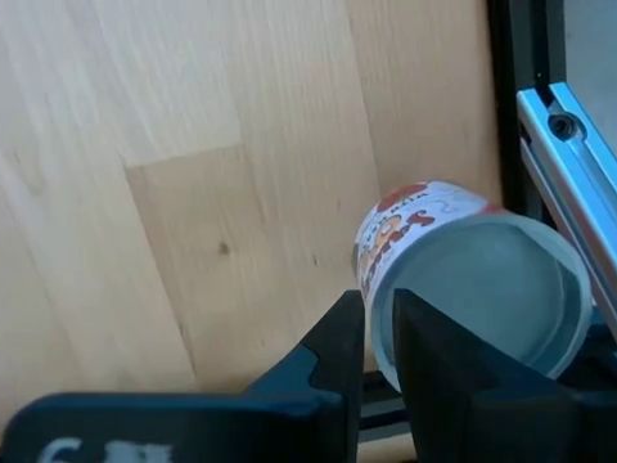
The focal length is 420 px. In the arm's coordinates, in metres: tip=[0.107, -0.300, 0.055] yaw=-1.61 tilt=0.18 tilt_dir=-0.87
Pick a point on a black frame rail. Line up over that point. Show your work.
Black frame rail: pixel (512, 142)
Spot straight below the gripper: (339, 248)
Error right in the picture ≈ 0.067 m
Error up in the picture ≈ 0.042 m
Picture right, in the arm's axes = (cos(yaw), sin(yaw)) = (cos(-1.61), sin(-1.61)) = (-0.039, -0.999)
Picture up, in the arm's axes = (-sin(yaw), cos(yaw)) = (0.999, -0.039)
Move = error right * picture right + error up * picture up = 0.067 * (-0.039, -0.999) + 0.042 * (0.999, -0.039) = (0.039, -0.069) m
New position = tip + move = (0.107, -0.300) + (0.039, -0.069) = (0.146, -0.369) m
Distance to move = sqrt(0.039^2 + (-0.069)^2) = 0.079 m
Lined up before moving (within 0.02 m)? 0.079 >= 0.02, so no
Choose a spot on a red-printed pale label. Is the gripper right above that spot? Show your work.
Red-printed pale label: pixel (400, 232)
Spot straight below the gripper: (339, 248)
Error right in the picture ≈ 0.011 m
Error up in the picture ≈ 0.016 m
Picture right, in the arm's axes = (cos(yaw), sin(yaw)) = (cos(-1.61), sin(-1.61)) = (-0.039, -0.999)
Picture up, in the arm's axes = (-sin(yaw), cos(yaw)) = (0.999, -0.039)
Move = error right * picture right + error up * picture up = 0.011 * (-0.039, -0.999) + 0.016 * (0.999, -0.039) = (0.016, -0.012) m
New position = tip + move = (0.107, -0.300) + (0.016, -0.012) = (0.123, -0.312) m
Distance to move = sqrt(0.016^2 + (-0.012)^2) = 0.02000 m
Lined up (within 0.02 m)? 0.02000 >= 0.02, so no
